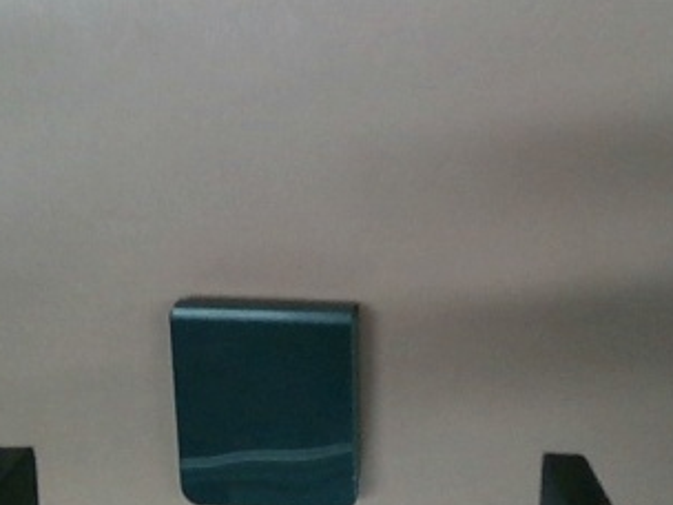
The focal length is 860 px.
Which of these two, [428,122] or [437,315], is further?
[437,315]

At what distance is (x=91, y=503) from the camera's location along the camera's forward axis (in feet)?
1.239

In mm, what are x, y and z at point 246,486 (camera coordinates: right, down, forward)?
(-35, 91, 348)

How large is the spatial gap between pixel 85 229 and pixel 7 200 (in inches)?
1.34

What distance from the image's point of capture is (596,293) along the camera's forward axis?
32.1cm

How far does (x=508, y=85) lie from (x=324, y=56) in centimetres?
6.8

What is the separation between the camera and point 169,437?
14.31 inches

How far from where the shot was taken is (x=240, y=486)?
13.72 inches

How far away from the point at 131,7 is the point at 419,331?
165 millimetres

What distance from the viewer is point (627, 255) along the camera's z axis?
315mm

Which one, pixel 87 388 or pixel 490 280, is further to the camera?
pixel 87 388

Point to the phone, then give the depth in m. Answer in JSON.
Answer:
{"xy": [266, 406], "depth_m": 0.336}

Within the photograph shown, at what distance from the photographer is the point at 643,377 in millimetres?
327

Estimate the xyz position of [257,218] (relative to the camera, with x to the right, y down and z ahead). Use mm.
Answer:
(-30, -14, 332)

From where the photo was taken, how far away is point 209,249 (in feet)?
1.111

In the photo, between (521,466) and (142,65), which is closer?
(142,65)

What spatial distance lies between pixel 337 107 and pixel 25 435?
19.4 cm

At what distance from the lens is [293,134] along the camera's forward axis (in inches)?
12.64
